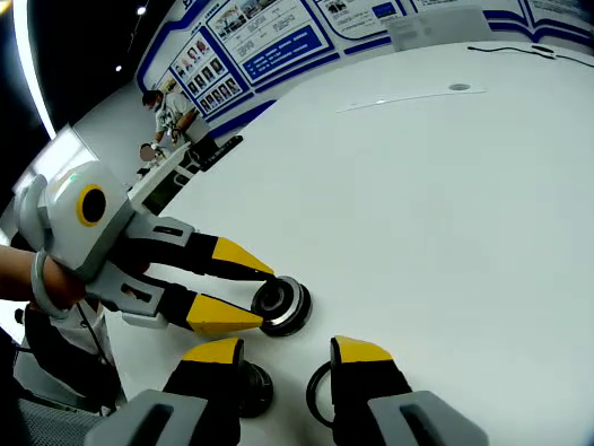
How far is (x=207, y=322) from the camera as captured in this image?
0.418 feet

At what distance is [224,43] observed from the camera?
83.81 inches

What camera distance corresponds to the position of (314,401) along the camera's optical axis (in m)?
0.110

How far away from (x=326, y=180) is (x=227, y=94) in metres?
3.214

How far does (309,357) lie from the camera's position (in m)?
0.135

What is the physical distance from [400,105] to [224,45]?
282.1cm

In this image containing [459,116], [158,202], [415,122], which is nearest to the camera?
[459,116]

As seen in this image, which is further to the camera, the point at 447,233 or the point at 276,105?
the point at 276,105

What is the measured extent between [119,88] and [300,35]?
3.913 meters

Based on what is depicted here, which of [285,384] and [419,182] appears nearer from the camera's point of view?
[285,384]

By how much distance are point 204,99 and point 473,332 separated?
12.618ft

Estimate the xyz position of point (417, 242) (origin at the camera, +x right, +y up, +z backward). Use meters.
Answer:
(0.087, -0.014, -0.157)

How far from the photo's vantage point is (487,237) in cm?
12.6

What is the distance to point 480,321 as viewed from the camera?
9.6 cm

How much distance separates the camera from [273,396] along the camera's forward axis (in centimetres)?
12.3

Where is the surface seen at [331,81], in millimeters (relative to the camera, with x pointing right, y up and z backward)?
(123, 487, -716)

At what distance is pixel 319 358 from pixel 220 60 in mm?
3218

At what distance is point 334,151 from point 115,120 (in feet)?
16.217

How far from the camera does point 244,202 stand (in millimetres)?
341

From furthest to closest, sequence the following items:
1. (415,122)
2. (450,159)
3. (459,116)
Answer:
(415,122)
(459,116)
(450,159)

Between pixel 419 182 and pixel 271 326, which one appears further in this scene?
pixel 419 182

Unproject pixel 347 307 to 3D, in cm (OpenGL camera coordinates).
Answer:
(3.4, -5.6, -15.0)

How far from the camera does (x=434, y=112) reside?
269 millimetres
